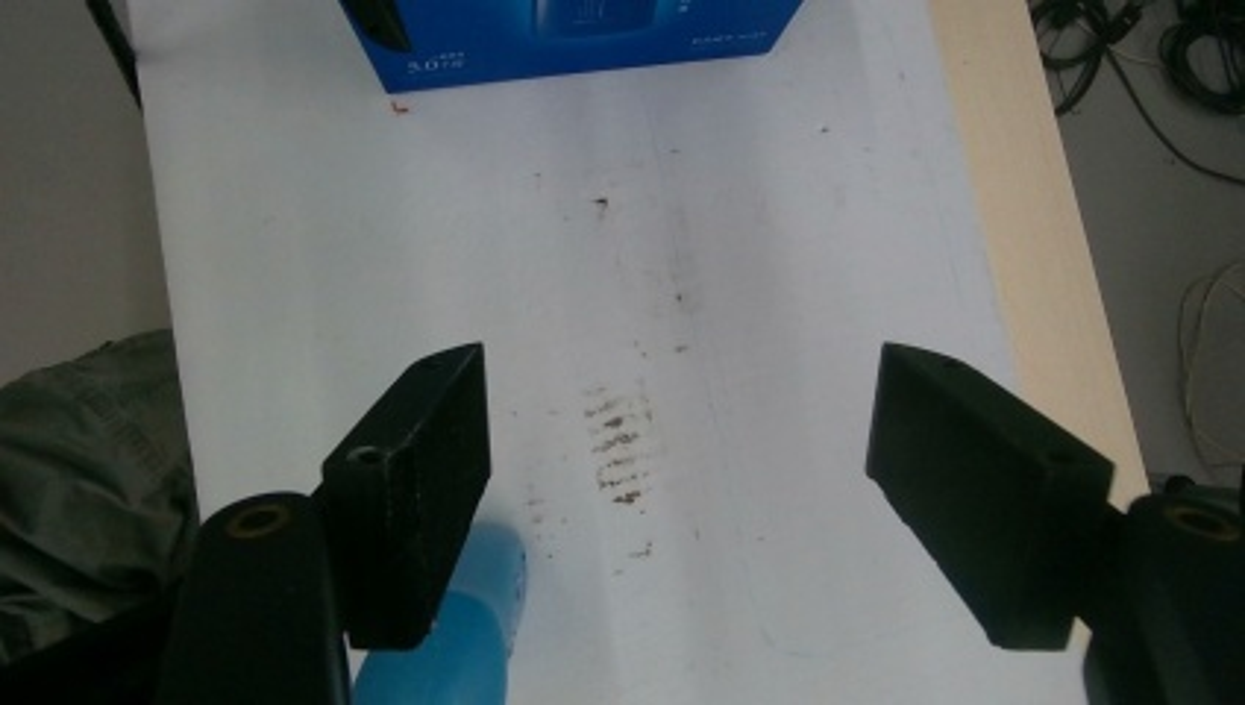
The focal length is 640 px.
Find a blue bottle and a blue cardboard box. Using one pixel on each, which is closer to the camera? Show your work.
Blue bottle: pixel (450, 671), depth ≈ 20.3 cm
Blue cardboard box: pixel (438, 42), depth ≈ 34.0 cm
Depths: 20.3 < 34.0
Closer to the camera: blue bottle
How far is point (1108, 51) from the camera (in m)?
1.16
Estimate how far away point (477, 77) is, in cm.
38.3
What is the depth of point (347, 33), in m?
0.39
